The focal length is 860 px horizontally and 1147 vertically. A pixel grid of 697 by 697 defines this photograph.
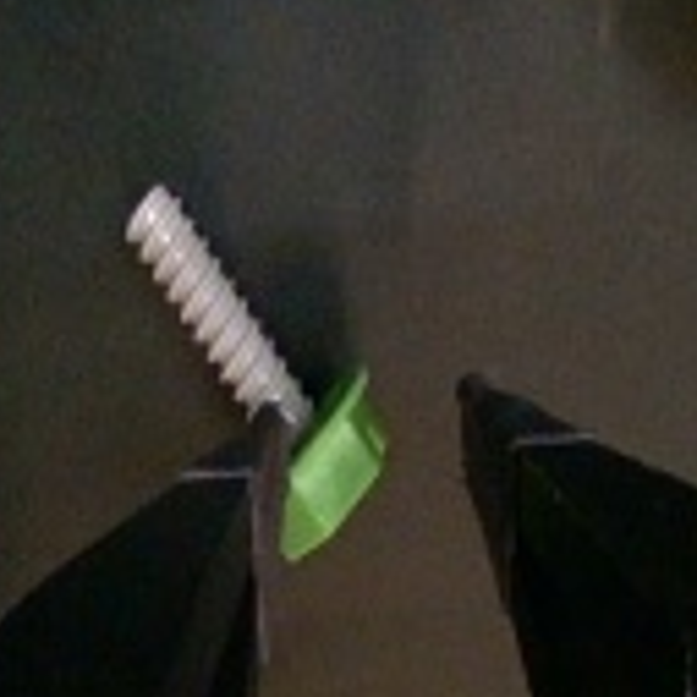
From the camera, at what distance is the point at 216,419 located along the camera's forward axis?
0.591 ft

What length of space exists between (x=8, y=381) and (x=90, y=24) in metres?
0.06

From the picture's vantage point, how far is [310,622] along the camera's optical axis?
19.4 cm

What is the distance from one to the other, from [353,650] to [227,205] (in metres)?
0.08

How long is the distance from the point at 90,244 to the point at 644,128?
4.35 inches

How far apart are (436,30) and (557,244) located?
41 mm

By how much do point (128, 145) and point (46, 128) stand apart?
0.02m

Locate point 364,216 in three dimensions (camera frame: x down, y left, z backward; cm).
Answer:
(-2.0, -0.3, -17.0)

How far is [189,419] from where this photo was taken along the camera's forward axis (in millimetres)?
180

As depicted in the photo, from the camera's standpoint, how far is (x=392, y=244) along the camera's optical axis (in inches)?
6.76

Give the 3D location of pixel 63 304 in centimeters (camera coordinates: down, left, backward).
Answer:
(-0.7, 5.7, -17.2)

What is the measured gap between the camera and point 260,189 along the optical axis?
16.8cm

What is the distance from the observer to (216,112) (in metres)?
0.16

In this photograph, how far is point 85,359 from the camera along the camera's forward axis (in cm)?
17.6

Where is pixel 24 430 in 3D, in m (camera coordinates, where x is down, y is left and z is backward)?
(0.013, 0.067, -0.179)

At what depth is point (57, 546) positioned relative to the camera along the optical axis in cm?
18.7

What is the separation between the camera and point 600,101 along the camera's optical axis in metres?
0.17

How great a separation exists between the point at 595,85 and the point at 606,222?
0.069 feet
